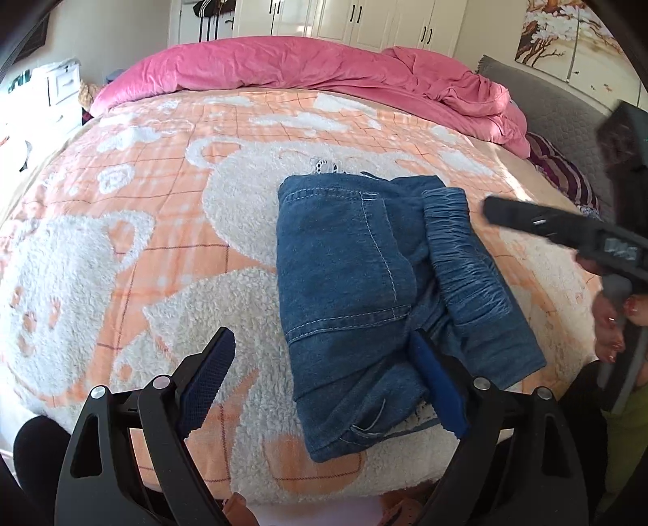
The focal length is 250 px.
Question: Given pixel (325, 407) and pixel (147, 88), return the one closer to the camera.
Answer: pixel (325, 407)

Question: Can you tell how far pixel (427, 348) is from the camera, in cm? No need to be exact. Just the number.
Answer: 9

Question: What's the camera depth reading for pixel (500, 153), in cm? No need to be exact. Just the number.
Answer: 66

Question: Estimate the real-world distance between pixel (427, 348) and pixel (266, 68). (in cm) No need to be exact. Just the number.
Answer: 83

Question: Now determine: pixel (266, 68) or pixel (493, 192), which is farther from the camera?
Answer: pixel (266, 68)

